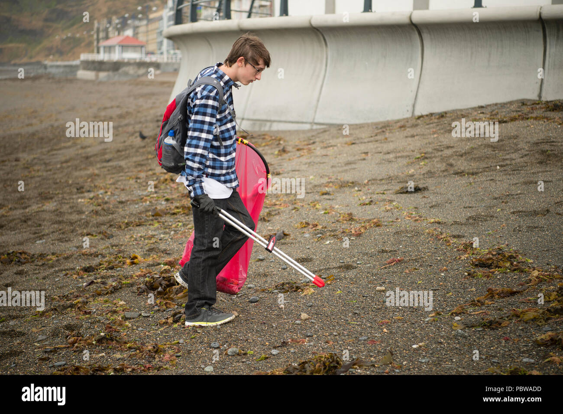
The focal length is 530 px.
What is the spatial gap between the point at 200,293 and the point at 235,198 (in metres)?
0.73

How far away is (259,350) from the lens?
353 centimetres

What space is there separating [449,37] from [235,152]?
7.69 m

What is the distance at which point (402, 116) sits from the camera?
34.4ft

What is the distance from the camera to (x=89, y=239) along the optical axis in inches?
260

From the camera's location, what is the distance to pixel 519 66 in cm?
940

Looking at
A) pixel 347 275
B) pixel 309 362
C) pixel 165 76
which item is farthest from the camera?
pixel 165 76

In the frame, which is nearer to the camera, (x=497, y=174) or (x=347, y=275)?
(x=347, y=275)

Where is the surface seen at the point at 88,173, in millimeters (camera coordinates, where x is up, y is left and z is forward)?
(681, 3930, 10836)

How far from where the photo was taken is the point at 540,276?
3.94 m

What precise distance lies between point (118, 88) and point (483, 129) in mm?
28261

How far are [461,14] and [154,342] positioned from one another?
8337mm

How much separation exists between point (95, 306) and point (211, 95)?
2266mm

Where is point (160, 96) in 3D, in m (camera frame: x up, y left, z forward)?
(5.37, 5.91, 25.83)

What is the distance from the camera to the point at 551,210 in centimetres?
526

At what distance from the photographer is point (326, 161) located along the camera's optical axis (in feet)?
28.7

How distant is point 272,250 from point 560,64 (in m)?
7.55

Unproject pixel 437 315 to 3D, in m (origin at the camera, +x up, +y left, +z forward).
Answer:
(-0.76, -1.09, 3.71)

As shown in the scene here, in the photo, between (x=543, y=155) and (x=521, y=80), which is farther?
(x=521, y=80)

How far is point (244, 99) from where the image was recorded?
42.9 feet

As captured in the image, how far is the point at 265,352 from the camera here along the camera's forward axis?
349 centimetres

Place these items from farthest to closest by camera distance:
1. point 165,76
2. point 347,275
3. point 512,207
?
point 165,76
point 512,207
point 347,275

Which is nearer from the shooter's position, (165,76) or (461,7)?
(461,7)
